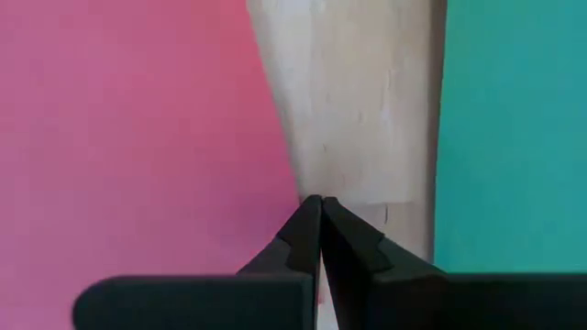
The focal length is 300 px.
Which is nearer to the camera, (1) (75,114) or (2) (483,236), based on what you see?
(1) (75,114)

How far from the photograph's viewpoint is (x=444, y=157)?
0.353ft

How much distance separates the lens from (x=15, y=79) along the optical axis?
90 millimetres

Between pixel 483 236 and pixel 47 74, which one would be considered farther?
pixel 483 236

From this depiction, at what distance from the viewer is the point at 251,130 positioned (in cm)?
9.9

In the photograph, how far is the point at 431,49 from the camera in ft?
0.334

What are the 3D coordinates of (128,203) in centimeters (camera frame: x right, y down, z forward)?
(-5.5, 1.3, 9.9)

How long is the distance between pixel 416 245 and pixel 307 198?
0.047 meters

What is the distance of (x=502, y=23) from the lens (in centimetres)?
10.1

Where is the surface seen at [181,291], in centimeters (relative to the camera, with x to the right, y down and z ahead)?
(-1.3, 1.5, 3.5)

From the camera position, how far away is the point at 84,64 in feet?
0.300

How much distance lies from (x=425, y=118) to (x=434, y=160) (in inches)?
0.62

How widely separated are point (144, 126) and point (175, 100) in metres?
0.013

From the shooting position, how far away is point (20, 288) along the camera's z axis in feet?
0.325

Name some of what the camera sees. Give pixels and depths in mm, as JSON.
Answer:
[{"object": "red paper", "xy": [128, 137], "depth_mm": 96}, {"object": "green sheet", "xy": [514, 137], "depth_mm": 108}]

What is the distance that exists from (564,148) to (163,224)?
149mm

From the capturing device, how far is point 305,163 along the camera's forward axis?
0.103m
